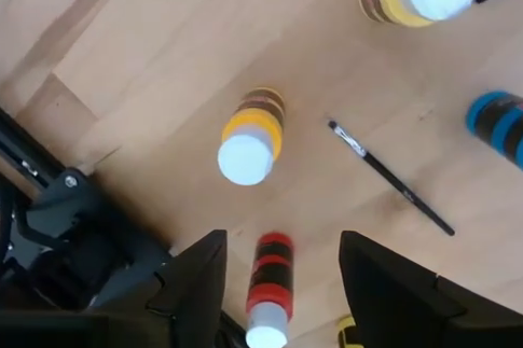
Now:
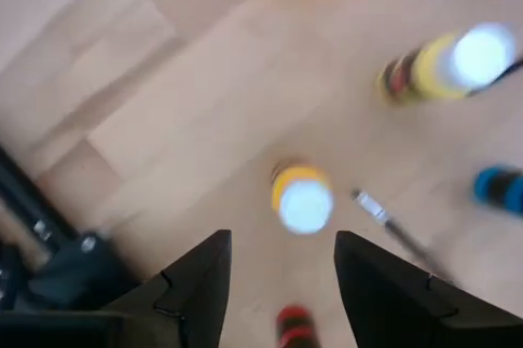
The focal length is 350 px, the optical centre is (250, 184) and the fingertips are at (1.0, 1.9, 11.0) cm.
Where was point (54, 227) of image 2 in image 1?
[37, 166]
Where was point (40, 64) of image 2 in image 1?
out of view
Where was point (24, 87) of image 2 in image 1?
out of view
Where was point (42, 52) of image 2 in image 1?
out of view
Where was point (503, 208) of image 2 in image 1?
[489, 145]
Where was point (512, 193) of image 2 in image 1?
[498, 131]
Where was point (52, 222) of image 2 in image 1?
[35, 160]
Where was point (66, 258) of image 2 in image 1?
[54, 193]
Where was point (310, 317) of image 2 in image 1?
[287, 243]
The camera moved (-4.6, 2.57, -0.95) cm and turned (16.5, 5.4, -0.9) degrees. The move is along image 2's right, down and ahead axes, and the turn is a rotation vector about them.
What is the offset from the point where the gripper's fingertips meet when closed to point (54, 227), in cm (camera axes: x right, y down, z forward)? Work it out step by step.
Same point in image 1: (37, 166)
Lens distortion: small
Corrected for the turn = (37, 166) rotated by (-16.5, -5.4, 0.9) degrees = (-18, 267)
Disparity in x = -18 - 54 = -72 px
Pixels from centre = -18 - 250 = -268 px
Depth = (focal length * move right - pixels from centre * move ahead) / disparity = (350 * (-4.6) - (-268) * (-0.95)) / (-72) = (-1610 - 254.6) / (-72) = -1864.6 / (-72) = 25.9 cm
Right of the camera: about -14.7 cm
Down from the camera: about 3.2 cm
Offset = (right, down, depth) - fingertips = (-14.7, 3.2, 25.9) - (1.0, 1.9, 11.0) = (-15.7, 1.3, 14.9) cm
Is that point where the fingertips would close? no
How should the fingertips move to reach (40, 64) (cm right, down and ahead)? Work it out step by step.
Same point in image 1: out of view, so can't triangulate
Depth by eye: about 26.3 cm
Right of the camera: about -16.0 cm
Down from the camera: about -9.2 cm
Offset = (right, down, depth) - fingertips = (-16.0, -9.2, 26.3) - (1.0, 1.9, 11.0) = (-17.0, -11.1, 15.3) cm
Is that point where the fingertips would close? no
